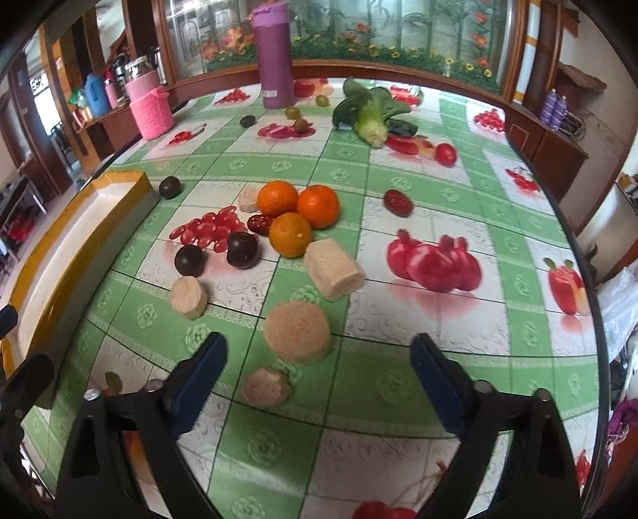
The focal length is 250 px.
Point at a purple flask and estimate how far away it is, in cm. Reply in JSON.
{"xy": [280, 96], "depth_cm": 36.7}
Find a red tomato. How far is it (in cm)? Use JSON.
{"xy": [446, 153], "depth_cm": 25.6}
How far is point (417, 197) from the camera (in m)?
0.230
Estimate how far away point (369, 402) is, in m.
0.129
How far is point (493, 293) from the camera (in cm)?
16.6
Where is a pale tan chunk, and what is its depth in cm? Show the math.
Position in the image: (337, 276)
Endpoints: (312, 280), (350, 256)
Size in pixels = √((350 − 312)² + (280 − 256)²) = 45 px
Real size ≈ 2.9 cm
Depth = focal length × real size / size in pixels = 250 × 2.9 / 45 = 16.1 cm
